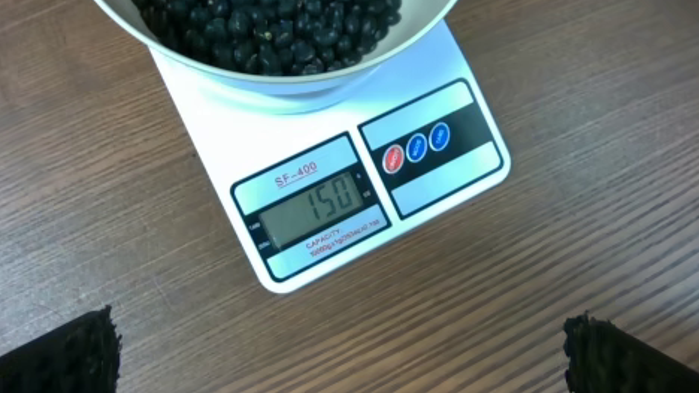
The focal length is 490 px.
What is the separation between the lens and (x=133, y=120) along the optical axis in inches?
10.40

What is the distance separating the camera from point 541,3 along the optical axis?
302 millimetres

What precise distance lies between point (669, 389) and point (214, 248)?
0.227 metres

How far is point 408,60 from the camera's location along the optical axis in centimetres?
26.3

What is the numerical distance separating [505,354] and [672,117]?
18.7 centimetres

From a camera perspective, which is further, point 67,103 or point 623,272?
point 623,272

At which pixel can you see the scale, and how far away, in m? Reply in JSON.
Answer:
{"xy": [450, 145], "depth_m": 0.266}

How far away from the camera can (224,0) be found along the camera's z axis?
217mm

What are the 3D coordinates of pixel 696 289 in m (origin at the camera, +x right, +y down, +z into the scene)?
(0.214, 0.057, 0.297)

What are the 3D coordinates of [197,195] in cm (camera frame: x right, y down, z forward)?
(-8.2, -0.1, 26.5)

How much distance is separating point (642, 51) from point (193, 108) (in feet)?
0.929

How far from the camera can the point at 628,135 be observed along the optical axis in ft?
0.989

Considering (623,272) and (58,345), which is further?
(623,272)

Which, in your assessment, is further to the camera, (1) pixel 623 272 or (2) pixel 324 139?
(1) pixel 623 272

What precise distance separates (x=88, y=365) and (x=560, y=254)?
0.868 ft

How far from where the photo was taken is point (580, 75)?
30.1cm

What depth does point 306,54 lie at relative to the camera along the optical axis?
0.217 m

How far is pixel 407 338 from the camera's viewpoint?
0.273 metres
